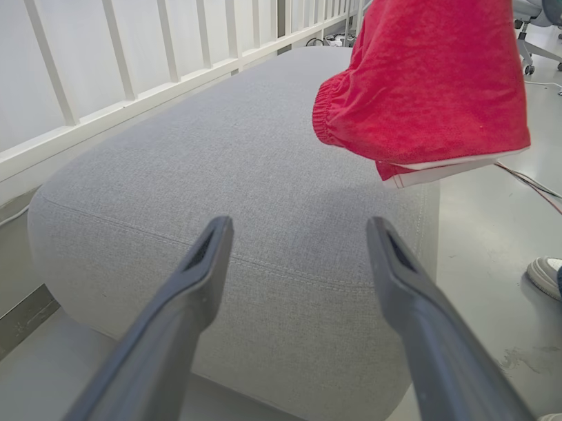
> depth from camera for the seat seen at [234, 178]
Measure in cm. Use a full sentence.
The seat seen at [234, 178] is at a depth of 42.2 centimeters.
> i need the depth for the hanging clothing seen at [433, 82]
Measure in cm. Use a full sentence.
From the lens, the hanging clothing seen at [433, 82] is about 20.8 centimeters away.
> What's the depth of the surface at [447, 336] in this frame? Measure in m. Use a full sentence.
Along the camera's viewing axis, the surface at [447, 336] is 0.063 meters out.
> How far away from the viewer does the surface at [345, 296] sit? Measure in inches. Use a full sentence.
The surface at [345, 296] is at a depth of 12.8 inches.
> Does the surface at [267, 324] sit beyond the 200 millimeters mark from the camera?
Yes
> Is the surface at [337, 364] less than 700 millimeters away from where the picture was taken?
Yes
